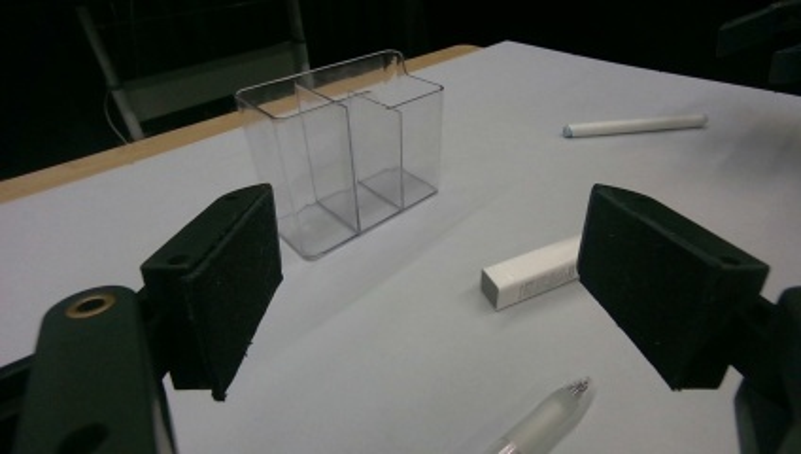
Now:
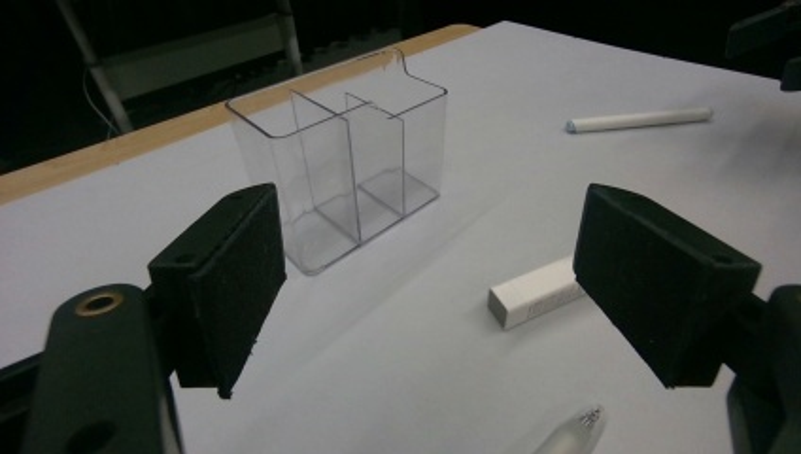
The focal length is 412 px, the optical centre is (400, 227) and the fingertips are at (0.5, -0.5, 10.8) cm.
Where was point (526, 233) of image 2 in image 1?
[521, 224]
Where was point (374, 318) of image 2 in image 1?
[370, 299]
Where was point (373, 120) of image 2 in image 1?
[373, 119]
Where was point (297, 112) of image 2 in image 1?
[301, 105]
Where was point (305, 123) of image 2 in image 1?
[306, 108]
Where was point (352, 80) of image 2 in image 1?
[353, 79]
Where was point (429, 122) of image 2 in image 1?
[426, 116]
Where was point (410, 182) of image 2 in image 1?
[409, 179]
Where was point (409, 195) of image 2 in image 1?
[407, 190]
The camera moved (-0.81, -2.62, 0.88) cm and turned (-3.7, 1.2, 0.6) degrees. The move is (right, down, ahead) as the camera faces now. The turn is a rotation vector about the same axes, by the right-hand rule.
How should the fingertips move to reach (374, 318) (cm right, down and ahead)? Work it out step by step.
Same point in image 1: (370, 299)
Lens distortion: small
Corrected for the turn = (370, 299) rotated by (3.7, -1.2, -0.6) degrees = (362, 272)
Parallax in y = 272 - 318 = -46 px
Pixels from centre = 272 - 227 = 45 px
Depth = (focal length × move down - pixels from centre × move ahead) / parallax = (412 × (-2.62) - 45 × 0.88) / (-46) = (-1079.44 - 39.6) / (-46) = -1119.04 / (-46) = 24.3 cm
Right of the camera = (x - centre x) × depth / focal length = (374 - 400) × 24.3 / 412 = -1.5 cm
Down from the camera = (y - centre y) × depth / focal length = (318 - 227) × 24.3 / 412 = 5.4 cm
From the fingertips = (right, down, depth) - fingertips = (-1.5, 5.4, 24.3) - (0.5, -0.5, 10.8) = (-2.0, 5.9, 13.5) cm
If I closed now, would that point be between the fingertips? no
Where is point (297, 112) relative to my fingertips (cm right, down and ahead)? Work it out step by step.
Same point in image 1: (301, 105)
Lens distortion: small
Corrected for the turn = (301, 105) rotated by (3.7, -1.2, -0.6) degrees = (288, 76)
Parallax in y = 76 - 112 = -36 px
Pixels from centre = 76 - 227 = -151 px
Depth = (focal length × move down - pixels from centre × move ahead) / parallax = (412 × (-2.62) - (-151) × 0.88) / (-36) = (-1079.44 - (-132.88)) / (-36) = -946.56 / (-36) = 26.3 cm
Right of the camera = (x - centre x) × depth / focal length = (297 - 400) × 26.3 / 412 = -6.6 cm
Down from the camera = (y - centre y) × depth / focal length = (112 - 227) × 26.3 / 412 = -7.3 cm
From the fingertips = (right, down, depth) - fingertips = (-6.6, -7.3, 26.3) - (0.5, -0.5, 10.8) = (-7.1, -6.8, 15.5) cm
If I closed now, would that point be between the fingertips? no
